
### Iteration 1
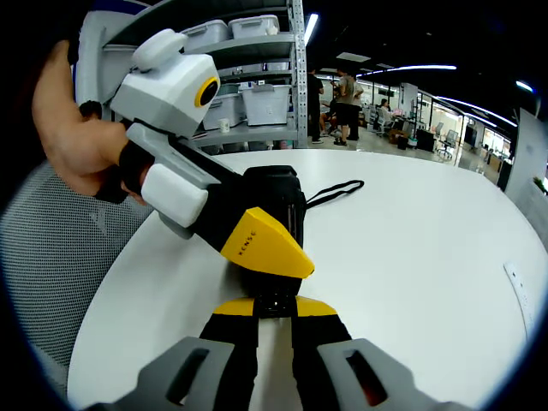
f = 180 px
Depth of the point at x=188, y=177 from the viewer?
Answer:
7.5 cm.
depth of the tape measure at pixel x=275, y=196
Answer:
10.8 cm.
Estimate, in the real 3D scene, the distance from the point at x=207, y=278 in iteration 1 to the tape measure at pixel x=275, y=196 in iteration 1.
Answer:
10.4 cm.

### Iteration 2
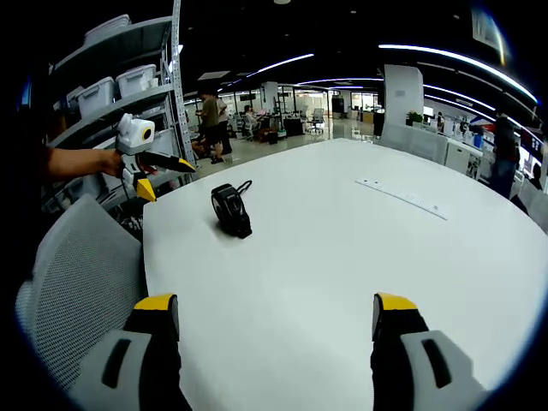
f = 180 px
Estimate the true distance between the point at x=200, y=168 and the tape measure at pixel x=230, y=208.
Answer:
344.3 cm.
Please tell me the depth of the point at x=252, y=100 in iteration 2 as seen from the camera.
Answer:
511.7 cm.
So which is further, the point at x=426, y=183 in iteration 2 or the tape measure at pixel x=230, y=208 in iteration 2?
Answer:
The point at x=426, y=183 in iteration 2.
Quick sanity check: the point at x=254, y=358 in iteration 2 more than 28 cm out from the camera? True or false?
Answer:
False.
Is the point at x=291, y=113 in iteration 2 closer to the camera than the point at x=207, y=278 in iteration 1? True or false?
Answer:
False.
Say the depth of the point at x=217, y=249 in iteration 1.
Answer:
8.2 cm.
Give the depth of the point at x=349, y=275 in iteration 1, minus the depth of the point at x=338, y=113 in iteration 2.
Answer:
-501.6 cm.
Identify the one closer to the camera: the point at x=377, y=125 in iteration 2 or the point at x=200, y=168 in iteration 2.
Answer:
The point at x=200, y=168 in iteration 2.
